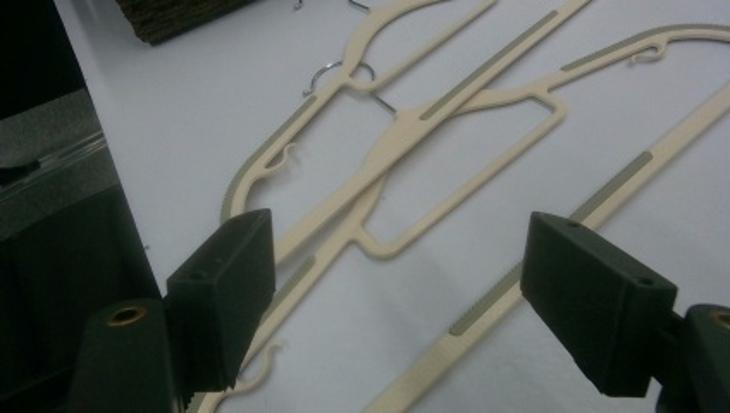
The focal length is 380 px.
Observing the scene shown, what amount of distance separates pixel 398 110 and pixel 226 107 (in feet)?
0.421

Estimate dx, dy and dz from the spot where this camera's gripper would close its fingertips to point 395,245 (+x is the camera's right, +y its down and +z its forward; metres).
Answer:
(0.007, 0.014, 0.086)

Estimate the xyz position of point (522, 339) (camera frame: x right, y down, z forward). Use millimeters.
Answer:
(71, 60, 167)

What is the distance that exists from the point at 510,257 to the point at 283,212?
0.419 ft

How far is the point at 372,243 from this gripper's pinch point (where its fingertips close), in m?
0.089

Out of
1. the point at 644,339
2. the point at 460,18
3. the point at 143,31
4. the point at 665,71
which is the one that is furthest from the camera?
the point at 143,31

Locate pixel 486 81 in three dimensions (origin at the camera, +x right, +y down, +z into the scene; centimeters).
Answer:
(8.3, -8.5, 25.4)

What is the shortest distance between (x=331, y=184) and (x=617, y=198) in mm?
157

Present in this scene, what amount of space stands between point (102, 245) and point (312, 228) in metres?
0.233

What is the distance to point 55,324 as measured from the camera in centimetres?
27.5

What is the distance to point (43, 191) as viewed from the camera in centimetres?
119.6

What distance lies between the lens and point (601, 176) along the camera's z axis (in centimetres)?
20.6

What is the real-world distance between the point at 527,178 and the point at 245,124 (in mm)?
189

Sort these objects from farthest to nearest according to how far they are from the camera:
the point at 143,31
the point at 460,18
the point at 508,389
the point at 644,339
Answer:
the point at 143,31 → the point at 460,18 → the point at 508,389 → the point at 644,339

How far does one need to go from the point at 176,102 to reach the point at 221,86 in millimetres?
36

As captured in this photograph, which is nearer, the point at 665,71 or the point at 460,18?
the point at 665,71

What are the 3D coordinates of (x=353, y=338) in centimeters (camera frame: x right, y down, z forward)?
(-0.5, 6.3, 17.8)

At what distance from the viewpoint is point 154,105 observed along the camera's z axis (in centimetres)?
29.0

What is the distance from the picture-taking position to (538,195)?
0.205 metres

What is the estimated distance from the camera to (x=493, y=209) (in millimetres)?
204

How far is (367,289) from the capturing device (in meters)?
0.189

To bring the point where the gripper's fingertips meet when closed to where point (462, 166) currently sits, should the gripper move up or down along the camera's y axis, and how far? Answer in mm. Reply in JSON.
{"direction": "up", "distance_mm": 31}

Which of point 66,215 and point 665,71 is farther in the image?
point 66,215

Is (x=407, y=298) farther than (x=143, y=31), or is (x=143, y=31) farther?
(x=143, y=31)

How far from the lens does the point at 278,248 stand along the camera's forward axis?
20.4 cm

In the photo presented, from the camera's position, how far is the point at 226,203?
220 millimetres

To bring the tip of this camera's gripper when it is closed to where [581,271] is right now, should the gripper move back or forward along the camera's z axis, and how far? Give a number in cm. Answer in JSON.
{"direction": "back", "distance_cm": 3.4}
